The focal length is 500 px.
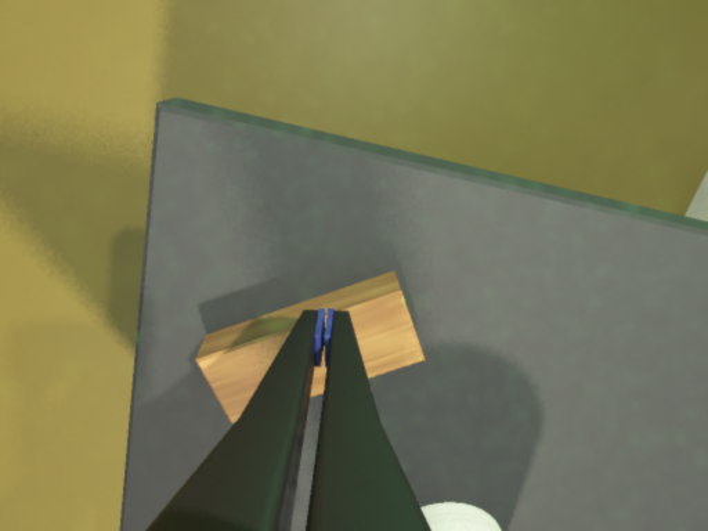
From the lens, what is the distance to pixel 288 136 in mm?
173

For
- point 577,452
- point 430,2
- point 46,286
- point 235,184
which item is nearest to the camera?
point 235,184

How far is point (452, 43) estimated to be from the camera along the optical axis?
786 millimetres

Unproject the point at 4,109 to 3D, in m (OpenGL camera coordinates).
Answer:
(-0.549, 0.245, -0.781)

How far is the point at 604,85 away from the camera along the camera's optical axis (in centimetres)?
82.5

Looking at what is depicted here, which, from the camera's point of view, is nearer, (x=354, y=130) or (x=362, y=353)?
(x=362, y=353)

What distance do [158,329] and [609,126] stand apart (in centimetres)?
87.5

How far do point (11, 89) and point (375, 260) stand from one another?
836mm

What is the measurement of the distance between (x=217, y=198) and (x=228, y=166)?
12mm

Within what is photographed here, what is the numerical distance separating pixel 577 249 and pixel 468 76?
0.687m

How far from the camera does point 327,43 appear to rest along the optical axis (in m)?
0.774

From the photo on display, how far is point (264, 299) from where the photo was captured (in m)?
0.195

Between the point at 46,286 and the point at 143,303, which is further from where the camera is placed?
the point at 46,286

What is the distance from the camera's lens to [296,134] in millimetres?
175

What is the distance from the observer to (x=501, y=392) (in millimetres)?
220

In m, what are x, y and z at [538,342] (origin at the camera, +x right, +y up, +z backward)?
(0.079, -0.033, -0.211)

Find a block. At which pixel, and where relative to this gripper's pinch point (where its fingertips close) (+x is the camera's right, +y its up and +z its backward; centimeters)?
[263, 335], offset (-2.5, -0.9, -4.1)

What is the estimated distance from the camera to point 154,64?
0.769m
